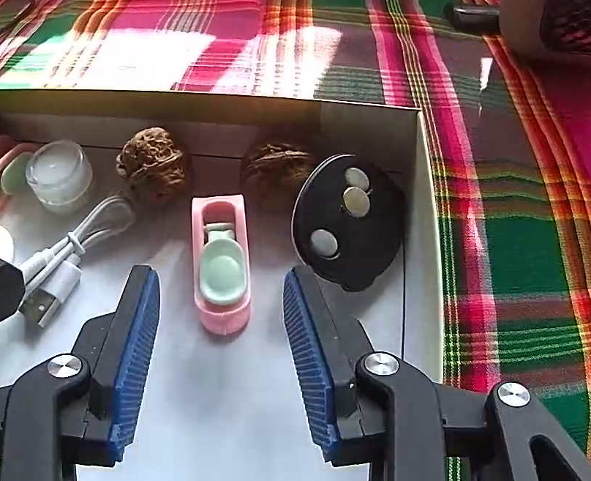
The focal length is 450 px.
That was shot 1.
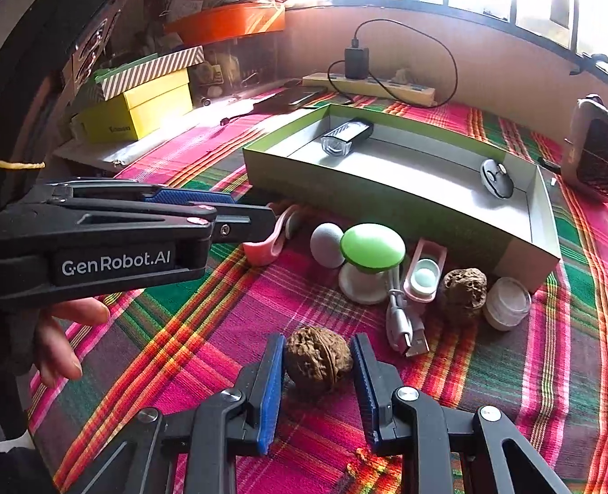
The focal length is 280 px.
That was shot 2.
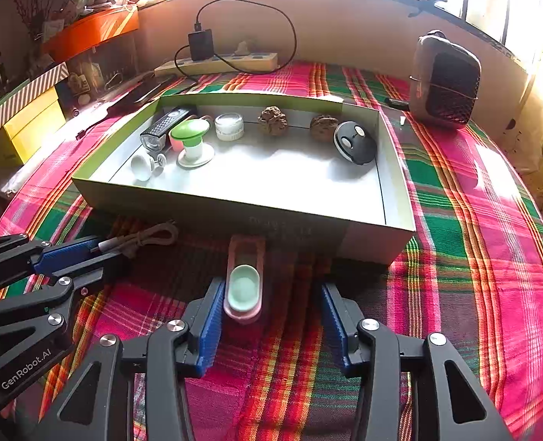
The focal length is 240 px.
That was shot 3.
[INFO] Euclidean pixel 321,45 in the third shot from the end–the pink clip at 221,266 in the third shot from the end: 15.4 cm.
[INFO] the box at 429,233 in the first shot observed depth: 13.4 cm.
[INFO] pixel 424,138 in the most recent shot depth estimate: 23.5 cm.
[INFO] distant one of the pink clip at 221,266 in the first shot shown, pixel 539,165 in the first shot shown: Pixel 539,165 in the first shot shown.
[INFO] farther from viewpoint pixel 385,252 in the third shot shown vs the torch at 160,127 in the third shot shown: The torch at 160,127 in the third shot shown.
